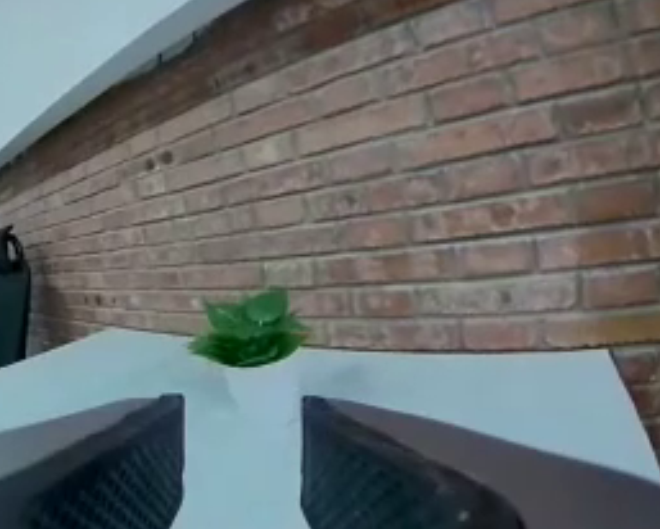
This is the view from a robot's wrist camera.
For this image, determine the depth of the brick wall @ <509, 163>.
Roughly 53.1 cm from the viewpoint.
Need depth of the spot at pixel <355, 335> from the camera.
Roughly 70.2 cm.
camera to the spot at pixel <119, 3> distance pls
Maybe 60.3 cm.
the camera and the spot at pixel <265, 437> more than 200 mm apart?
Yes.
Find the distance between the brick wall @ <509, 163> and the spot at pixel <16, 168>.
About 168.1 cm apart.
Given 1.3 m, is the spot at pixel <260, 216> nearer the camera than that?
Yes.
